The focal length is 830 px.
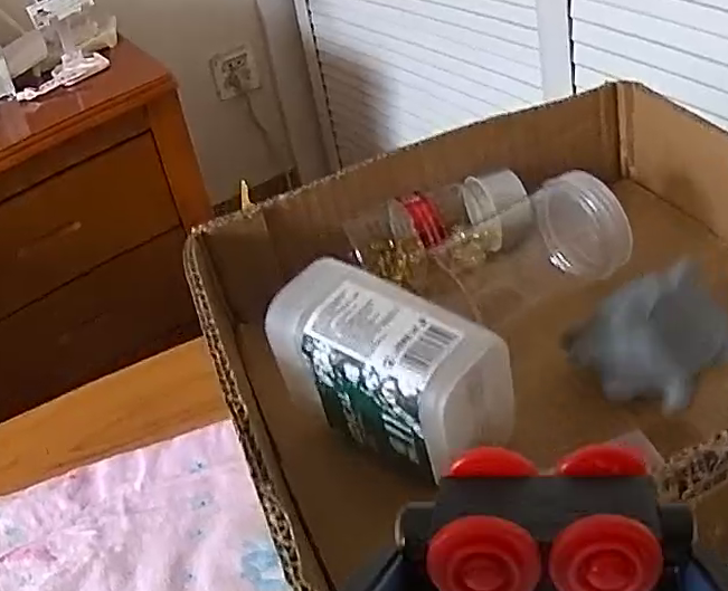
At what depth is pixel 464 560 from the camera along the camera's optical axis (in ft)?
0.422

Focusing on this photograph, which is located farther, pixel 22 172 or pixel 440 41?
pixel 440 41

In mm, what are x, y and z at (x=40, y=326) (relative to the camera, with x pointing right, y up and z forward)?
(-460, -36, 1114)

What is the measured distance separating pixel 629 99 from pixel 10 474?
1.279 ft

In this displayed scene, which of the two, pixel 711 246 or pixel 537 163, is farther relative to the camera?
pixel 537 163

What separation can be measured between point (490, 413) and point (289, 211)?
6.73 inches

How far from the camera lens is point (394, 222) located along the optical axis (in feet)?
1.319

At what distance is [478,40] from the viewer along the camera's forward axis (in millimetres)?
1009

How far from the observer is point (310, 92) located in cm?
159.5

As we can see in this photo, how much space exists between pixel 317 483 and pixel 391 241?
127 mm

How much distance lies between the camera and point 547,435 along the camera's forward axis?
0.319m

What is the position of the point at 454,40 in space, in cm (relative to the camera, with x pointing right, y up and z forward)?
(10.9, 33.7, 106.1)

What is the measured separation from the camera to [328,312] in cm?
29.9

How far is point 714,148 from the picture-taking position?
1.242 feet

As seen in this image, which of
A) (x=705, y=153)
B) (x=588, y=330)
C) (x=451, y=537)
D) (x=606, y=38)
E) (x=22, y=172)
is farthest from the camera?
(x=22, y=172)

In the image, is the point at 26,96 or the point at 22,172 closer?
the point at 22,172

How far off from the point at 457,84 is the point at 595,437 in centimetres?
87.3

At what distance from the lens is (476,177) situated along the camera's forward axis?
1.430ft

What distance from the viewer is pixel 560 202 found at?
384 mm

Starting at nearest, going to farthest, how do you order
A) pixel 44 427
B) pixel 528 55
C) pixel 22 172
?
pixel 44 427 < pixel 528 55 < pixel 22 172

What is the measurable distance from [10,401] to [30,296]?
16.5 centimetres

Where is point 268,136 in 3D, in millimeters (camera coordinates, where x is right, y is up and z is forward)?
(-195, 314, 1634)

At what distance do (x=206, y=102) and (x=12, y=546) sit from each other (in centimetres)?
127.6
